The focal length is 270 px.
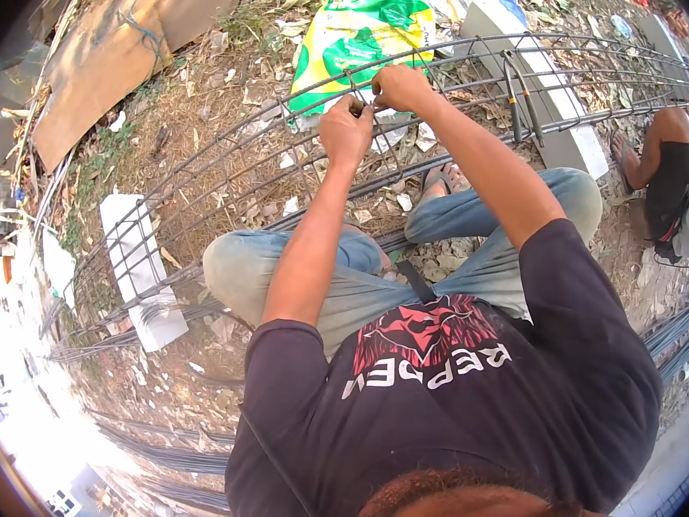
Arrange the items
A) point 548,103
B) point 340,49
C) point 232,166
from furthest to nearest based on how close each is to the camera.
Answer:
1. point 232,166
2. point 340,49
3. point 548,103

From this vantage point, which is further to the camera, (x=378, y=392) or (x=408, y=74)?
(x=408, y=74)

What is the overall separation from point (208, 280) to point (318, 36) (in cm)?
75.7

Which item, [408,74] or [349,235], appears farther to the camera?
[349,235]

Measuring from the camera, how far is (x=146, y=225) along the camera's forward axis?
857 mm

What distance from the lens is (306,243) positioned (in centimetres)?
35.6

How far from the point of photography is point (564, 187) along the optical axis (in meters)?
0.31

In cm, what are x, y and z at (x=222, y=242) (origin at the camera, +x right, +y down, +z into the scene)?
(-18.2, -2.3, 36.4)

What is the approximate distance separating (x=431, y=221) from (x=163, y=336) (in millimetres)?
936

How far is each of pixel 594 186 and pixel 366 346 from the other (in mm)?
449

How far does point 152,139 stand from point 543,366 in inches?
49.23

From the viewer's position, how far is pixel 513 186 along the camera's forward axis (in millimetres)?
247

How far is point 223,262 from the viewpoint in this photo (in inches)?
13.96

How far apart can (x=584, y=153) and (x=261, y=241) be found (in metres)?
0.78

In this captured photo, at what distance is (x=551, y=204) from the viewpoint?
223 millimetres

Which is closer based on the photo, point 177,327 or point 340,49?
point 340,49

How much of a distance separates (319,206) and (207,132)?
67.7 cm

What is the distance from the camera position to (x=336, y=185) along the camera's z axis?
0.37 m

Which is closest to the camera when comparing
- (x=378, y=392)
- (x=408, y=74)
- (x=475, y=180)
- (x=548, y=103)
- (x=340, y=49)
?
(x=378, y=392)

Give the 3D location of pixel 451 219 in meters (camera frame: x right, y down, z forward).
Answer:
(0.248, -0.091, 0.581)

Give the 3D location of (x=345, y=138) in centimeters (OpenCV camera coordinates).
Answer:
(0.0, -17.7, 36.5)

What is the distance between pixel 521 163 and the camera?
23.9 centimetres

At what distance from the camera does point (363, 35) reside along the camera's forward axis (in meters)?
0.61
